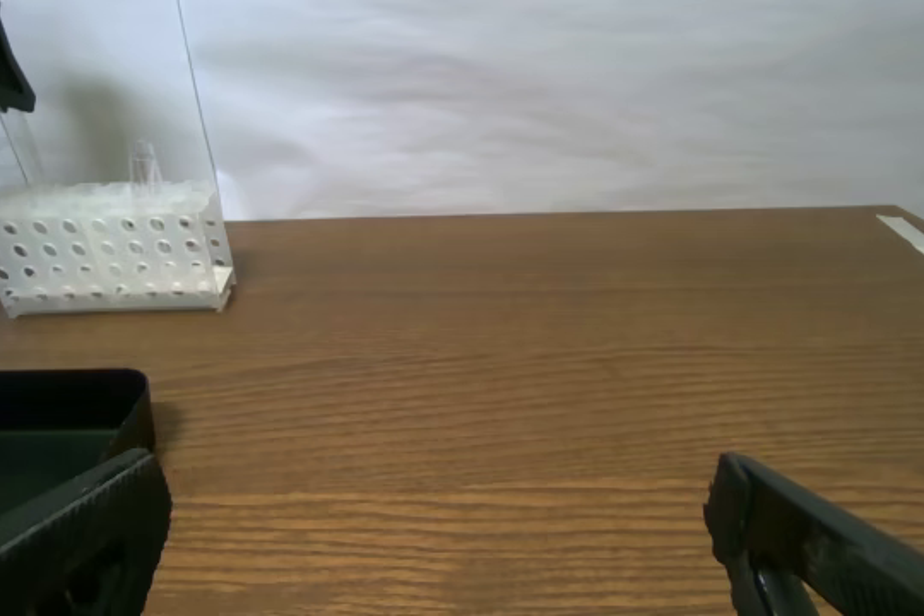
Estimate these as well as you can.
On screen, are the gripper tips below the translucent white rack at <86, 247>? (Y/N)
Y

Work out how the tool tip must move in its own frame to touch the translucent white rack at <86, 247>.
283 millimetres left / 89 millimetres down / 335 millimetres forward

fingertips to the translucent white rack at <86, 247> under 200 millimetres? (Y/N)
N

